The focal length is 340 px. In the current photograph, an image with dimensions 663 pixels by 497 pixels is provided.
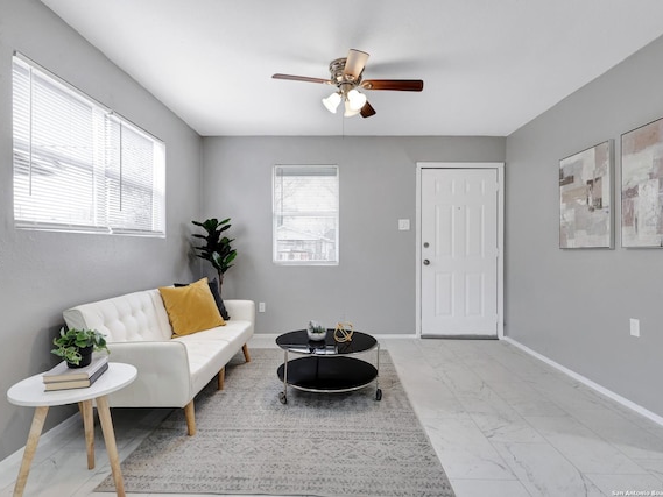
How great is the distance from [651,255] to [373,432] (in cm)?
214

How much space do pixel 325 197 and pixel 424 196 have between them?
1.22 m

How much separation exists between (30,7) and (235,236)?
8.65ft

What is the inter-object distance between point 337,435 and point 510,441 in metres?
1.00

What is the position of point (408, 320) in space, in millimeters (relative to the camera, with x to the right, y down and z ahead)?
(949, 886, 4174)

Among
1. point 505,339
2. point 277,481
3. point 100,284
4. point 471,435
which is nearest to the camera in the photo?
point 277,481

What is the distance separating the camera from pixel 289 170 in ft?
13.9

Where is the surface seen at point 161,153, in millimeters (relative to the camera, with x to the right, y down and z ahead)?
(-1637, -922, 3340)

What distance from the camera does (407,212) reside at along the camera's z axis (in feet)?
13.7

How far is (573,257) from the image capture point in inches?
116

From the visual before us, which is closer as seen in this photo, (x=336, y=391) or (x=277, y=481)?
(x=277, y=481)

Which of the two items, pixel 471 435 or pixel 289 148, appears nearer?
pixel 471 435

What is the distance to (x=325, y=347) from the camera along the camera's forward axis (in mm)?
2478

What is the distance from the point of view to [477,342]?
399 cm

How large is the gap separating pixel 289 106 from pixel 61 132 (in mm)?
1844

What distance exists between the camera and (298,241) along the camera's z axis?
14.0ft

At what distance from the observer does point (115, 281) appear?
2.58 m

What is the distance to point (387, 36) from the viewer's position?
220 cm

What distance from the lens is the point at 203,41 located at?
7.45 ft

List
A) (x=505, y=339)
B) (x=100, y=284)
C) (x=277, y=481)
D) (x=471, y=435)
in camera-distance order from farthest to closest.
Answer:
(x=505, y=339) → (x=100, y=284) → (x=471, y=435) → (x=277, y=481)

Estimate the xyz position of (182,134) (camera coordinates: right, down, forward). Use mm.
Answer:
(-1604, -1232, 3728)

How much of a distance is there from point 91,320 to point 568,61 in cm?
361

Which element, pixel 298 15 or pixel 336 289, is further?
pixel 336 289
